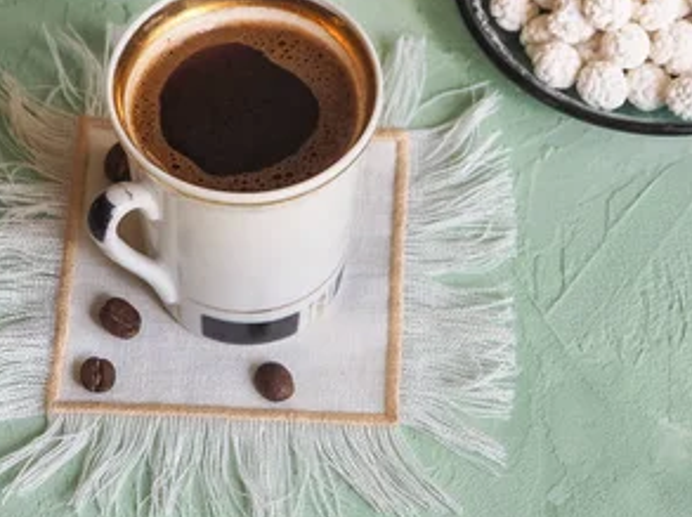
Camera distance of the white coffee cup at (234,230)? About 46.0 cm.
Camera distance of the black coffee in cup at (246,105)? About 47.7 cm.
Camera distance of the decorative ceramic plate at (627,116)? About 52.9 cm.
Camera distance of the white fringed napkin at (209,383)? About 50.3 cm.
